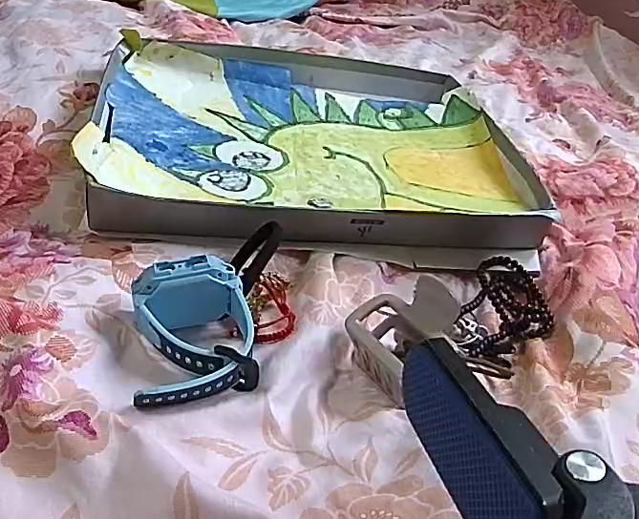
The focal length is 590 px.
<question>Which has the larger distance to the camera, point [358, 508] or point [419, 24]? Answer in a sentence.</question>
<answer>That would be point [419, 24].</answer>
<question>I need to know: is point [47, 401] nearer the camera than point [262, 271] is? True or false?</question>
<answer>true</answer>
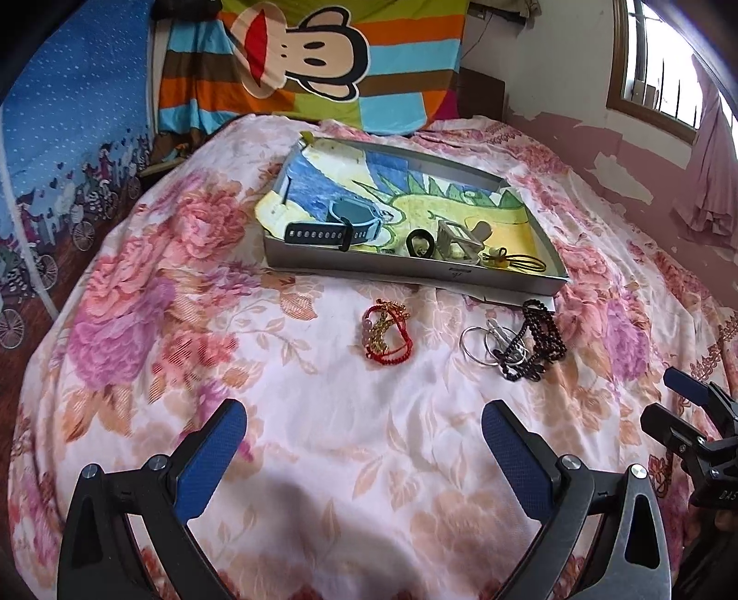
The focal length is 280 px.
<question>Which has the larger distance to the camera, point [385, 399] or point [385, 335]? Answer in a sentence.</question>
<answer>That would be point [385, 335].</answer>
<question>I need to know: is point [327, 538] nearer the camera than point [156, 411] is? True or false?</question>
<answer>true</answer>
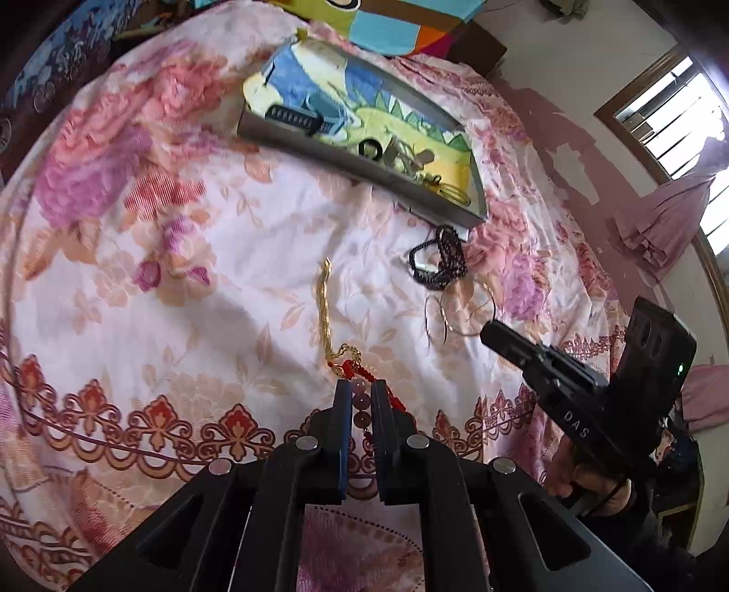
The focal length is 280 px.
<question>Which has the larger distance to the camera, point [408, 329] or point [220, 402]? Answer in a sentence.</question>
<answer>That would be point [408, 329].</answer>
<question>I need to know: is point [468, 99] nearer the camera than point [398, 232] is? True or false?</question>
<answer>false</answer>
